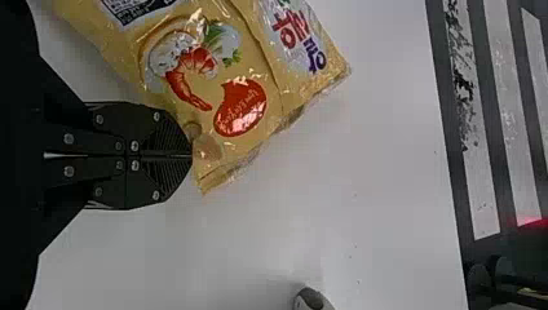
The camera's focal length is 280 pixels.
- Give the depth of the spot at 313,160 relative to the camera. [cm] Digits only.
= 29.1
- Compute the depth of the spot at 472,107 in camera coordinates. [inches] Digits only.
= 84.9
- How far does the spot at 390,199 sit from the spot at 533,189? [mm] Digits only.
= 3170
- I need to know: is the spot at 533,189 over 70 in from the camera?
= Yes.
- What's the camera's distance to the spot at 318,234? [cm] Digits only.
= 28.2
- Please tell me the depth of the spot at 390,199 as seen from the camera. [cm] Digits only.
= 34.9
